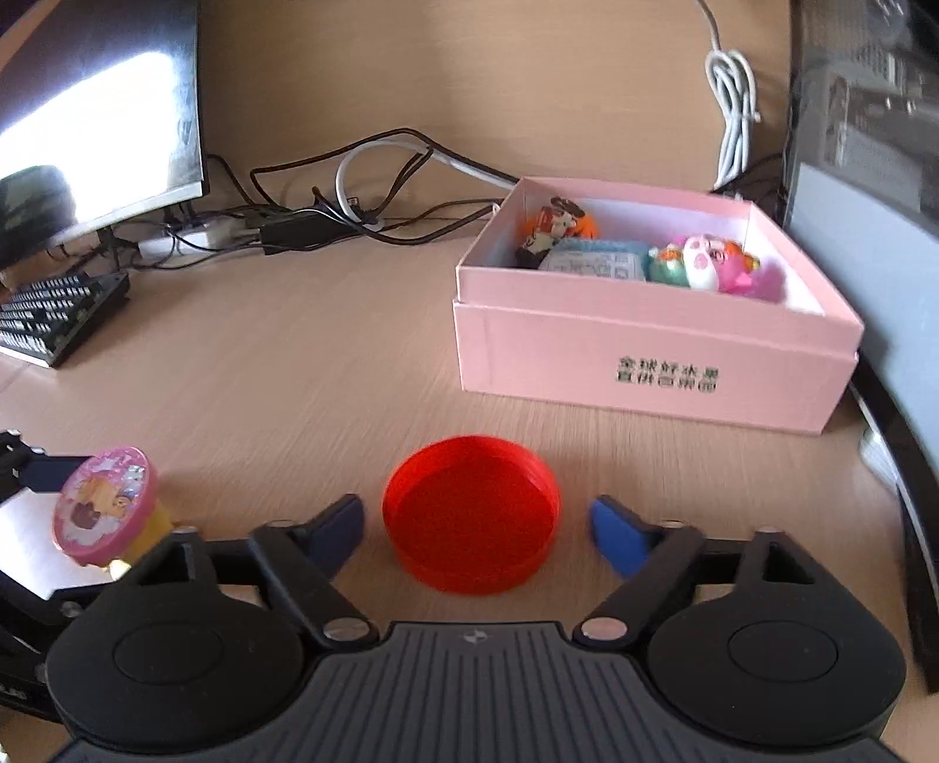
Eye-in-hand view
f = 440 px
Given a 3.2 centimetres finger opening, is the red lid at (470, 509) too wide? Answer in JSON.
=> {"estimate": true}
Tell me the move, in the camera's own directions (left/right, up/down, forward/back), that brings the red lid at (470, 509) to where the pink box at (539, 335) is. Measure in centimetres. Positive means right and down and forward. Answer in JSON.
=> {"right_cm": 3.0, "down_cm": -6.4, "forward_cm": 4.3}
